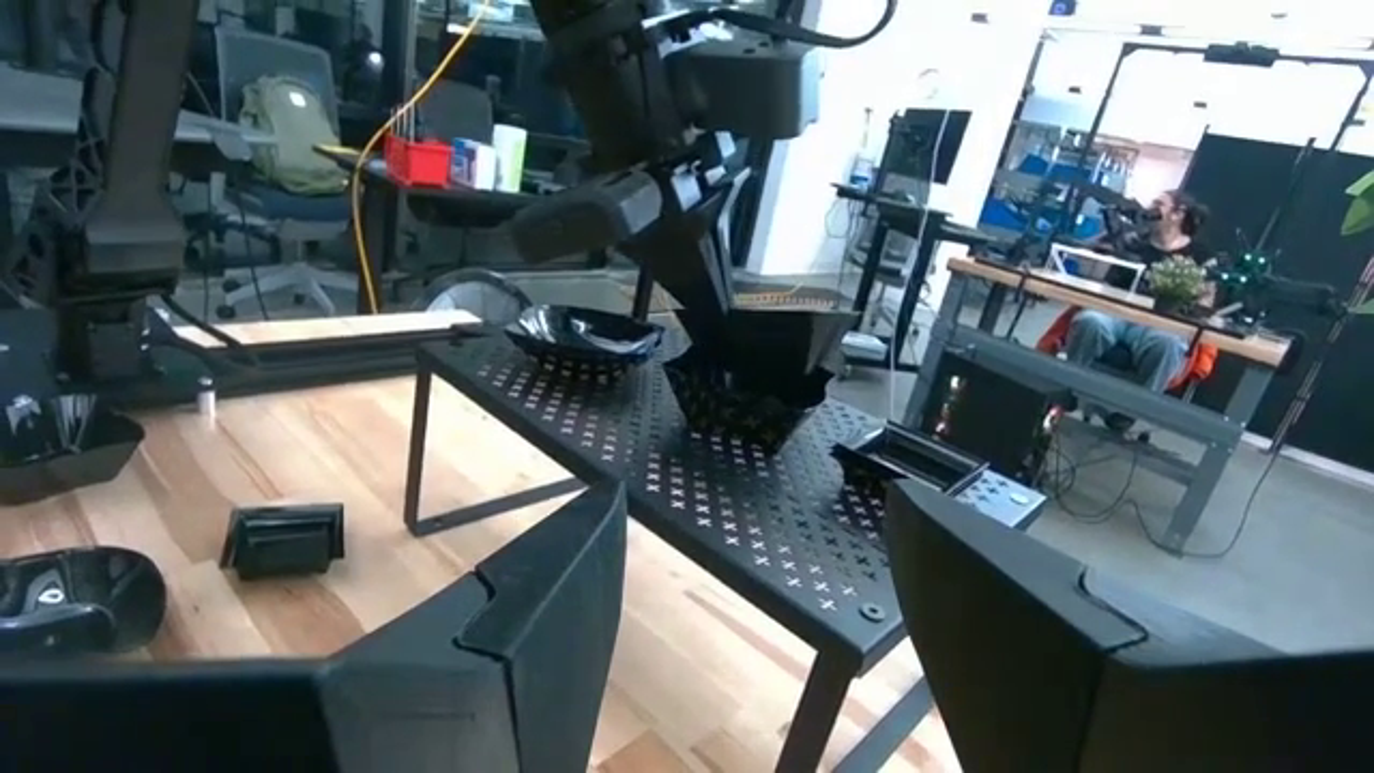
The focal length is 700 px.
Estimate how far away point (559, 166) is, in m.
2.75
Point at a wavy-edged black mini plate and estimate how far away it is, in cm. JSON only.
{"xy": [585, 342], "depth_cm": 43.0}
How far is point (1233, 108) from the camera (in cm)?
370.9
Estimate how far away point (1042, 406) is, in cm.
260.2
